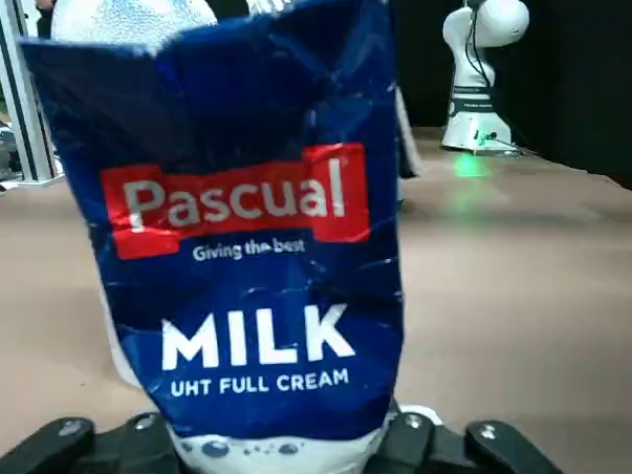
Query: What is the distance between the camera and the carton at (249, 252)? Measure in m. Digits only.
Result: 0.078
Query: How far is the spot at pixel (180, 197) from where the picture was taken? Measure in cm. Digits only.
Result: 7.6
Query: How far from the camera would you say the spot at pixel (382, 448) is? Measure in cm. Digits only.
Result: 8.5
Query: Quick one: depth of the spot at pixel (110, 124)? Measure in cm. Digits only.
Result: 7.2
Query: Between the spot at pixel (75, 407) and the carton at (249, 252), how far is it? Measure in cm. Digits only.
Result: 24.0
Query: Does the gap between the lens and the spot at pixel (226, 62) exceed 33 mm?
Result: Yes
